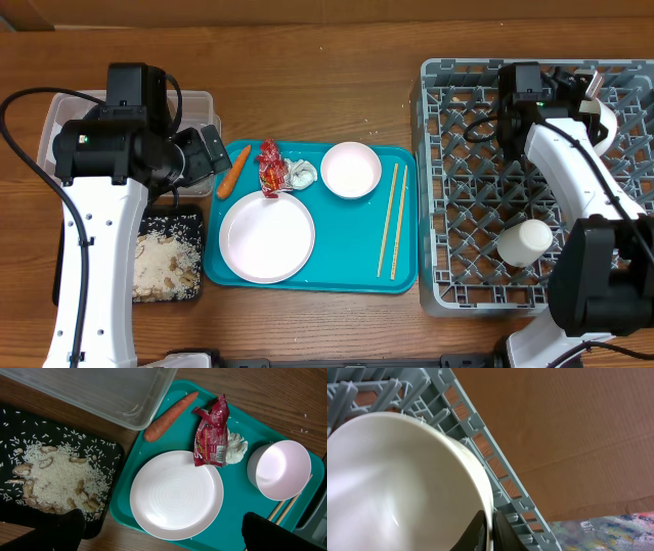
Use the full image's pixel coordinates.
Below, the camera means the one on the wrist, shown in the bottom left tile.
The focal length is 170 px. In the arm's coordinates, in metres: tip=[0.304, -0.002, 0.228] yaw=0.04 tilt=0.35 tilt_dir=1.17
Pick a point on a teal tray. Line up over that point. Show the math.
Teal tray: at (230, 515)
Spot straight below the gripper: (144, 459)
Gap right in the picture ≈ 0.193 m
Gap up in the picture ≈ -0.130 m
Picture right, in the arm's axes = (cos(yaw), sin(yaw)) = (cos(0.04), sin(0.04)) = (0.999, 0.040)
Picture up, in the arm's axes = (-sin(yaw), cos(yaw)) = (-0.040, 0.999)
Move = gap right · picture right + gap up · picture up = 0.193 · (0.999, 0.040) + (-0.130) · (-0.040, 0.999) = (0.198, -0.122) m
Target = tip + move = (0.304, -0.002) + (0.198, -0.122) = (0.502, -0.124) m
Distance to move = √(0.198² + (-0.122)²) = 0.233 m
Lined up to begin with (within 0.02 m)? 0.233 ≥ 0.02, so no
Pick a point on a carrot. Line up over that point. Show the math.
Carrot: at (168, 416)
Spot straight below the gripper: (144, 459)
Gap right in the picture ≈ 0.042 m
Gap up in the picture ≈ 0.081 m
Picture right, in the arm's axes = (cos(yaw), sin(yaw)) = (cos(0.04), sin(0.04)) = (0.999, 0.040)
Picture up, in the arm's axes = (-sin(yaw), cos(yaw)) = (-0.040, 0.999)
Move = gap right · picture right + gap up · picture up = 0.042 · (0.999, 0.040) + 0.081 · (-0.040, 0.999) = (0.039, 0.083) m
Target = tip + move = (0.304, -0.002) + (0.039, 0.083) = (0.343, 0.081) m
Distance to move = √(0.039² + 0.083²) = 0.092 m
Lined up to begin with (within 0.02 m)? 0.092 ≥ 0.02, so no
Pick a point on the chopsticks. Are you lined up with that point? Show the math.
Chopsticks: at (291, 505)
Spot straight below the gripper: (144, 459)
Gap right in the picture ≈ 0.340 m
Gap up in the picture ≈ -0.111 m
Picture right, in the arm's axes = (cos(yaw), sin(yaw)) = (cos(0.04), sin(0.04)) = (0.999, 0.040)
Picture up, in the arm's axes = (-sin(yaw), cos(yaw)) = (-0.040, 0.999)
Move = gap right · picture right + gap up · picture up = 0.340 · (0.999, 0.040) + (-0.111) · (-0.040, 0.999) = (0.344, -0.097) m
Target = tip + move = (0.304, -0.002) + (0.344, -0.097) = (0.648, -0.099) m
Distance to move = √(0.344² + (-0.097)²) = 0.357 m
Lined up (within 0.02 m)? 0.357 ≥ 0.02, so no
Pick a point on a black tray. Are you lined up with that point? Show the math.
Black tray: at (15, 424)
Spot straight below the gripper: (144, 459)
Gap right in the picture ≈ -0.223 m
Gap up in the picture ≈ 0.065 m
Picture right, in the arm's axes = (cos(yaw), sin(yaw)) = (cos(0.04), sin(0.04)) = (0.999, 0.040)
Picture up, in the arm's axes = (-sin(yaw), cos(yaw)) = (-0.040, 0.999)
Move = gap right · picture right + gap up · picture up = -0.223 · (0.999, 0.040) + 0.065 · (-0.040, 0.999) = (-0.225, 0.056) m
Target = tip + move = (0.304, -0.002) + (-0.225, 0.056) = (0.079, 0.054) m
Distance to move = √((-0.225)² + 0.056²) = 0.232 m
Lined up (within 0.02 m)? 0.232 ≥ 0.02, so no
